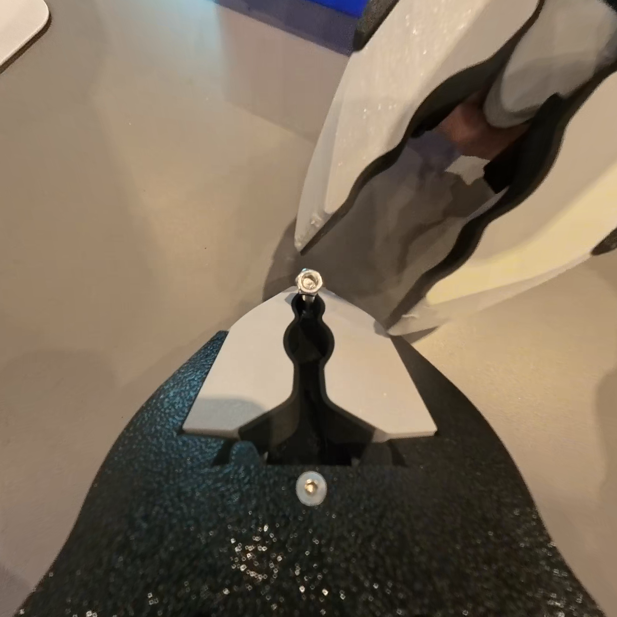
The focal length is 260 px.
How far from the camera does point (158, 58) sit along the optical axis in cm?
19.7

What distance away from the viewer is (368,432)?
0.07 meters

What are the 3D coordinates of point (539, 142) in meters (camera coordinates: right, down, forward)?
(0.064, -0.046, 0.072)

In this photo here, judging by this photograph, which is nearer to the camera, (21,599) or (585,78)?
(585,78)

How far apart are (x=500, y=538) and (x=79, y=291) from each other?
19.9 centimetres

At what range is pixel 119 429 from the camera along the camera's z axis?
128 mm

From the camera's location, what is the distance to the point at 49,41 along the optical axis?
20.0 centimetres

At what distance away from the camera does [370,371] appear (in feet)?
0.26

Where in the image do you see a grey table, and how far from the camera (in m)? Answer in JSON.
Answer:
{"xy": [133, 200], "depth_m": 0.164}

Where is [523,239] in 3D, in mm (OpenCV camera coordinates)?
(58, -19, 69)

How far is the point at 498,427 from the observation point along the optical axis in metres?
0.13

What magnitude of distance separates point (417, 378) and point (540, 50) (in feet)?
0.36

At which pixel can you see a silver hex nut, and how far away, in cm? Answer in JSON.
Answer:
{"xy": [309, 283], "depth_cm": 10.4}

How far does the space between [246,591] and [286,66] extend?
0.28 m

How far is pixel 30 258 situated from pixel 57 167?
0.07 metres

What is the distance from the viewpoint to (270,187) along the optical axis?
0.17 m

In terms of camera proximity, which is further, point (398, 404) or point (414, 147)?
point (414, 147)

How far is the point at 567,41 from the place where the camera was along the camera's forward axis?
0.08 meters

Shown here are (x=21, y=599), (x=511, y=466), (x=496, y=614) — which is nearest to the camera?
(x=496, y=614)
